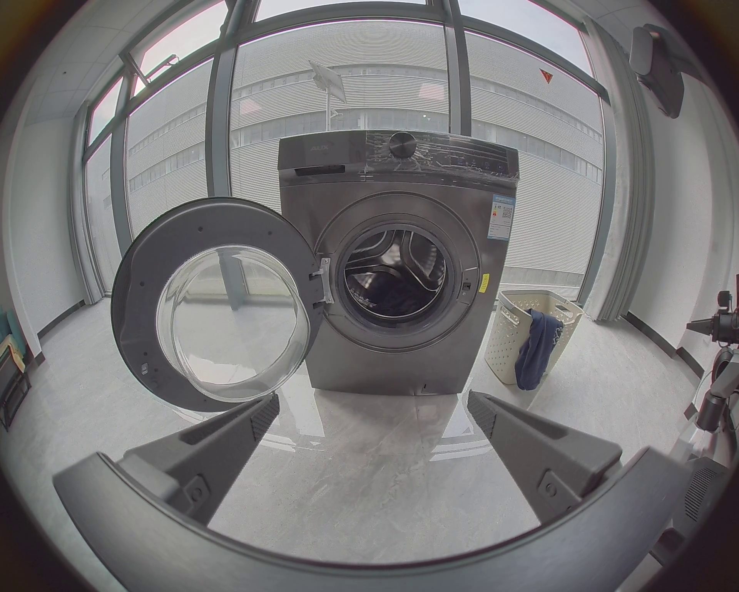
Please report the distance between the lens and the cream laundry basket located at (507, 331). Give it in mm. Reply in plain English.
697 mm from the camera.
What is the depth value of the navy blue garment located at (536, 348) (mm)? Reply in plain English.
Depth: 548 mm.
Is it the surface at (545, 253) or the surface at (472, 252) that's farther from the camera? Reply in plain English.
Looks like the surface at (545, 253).
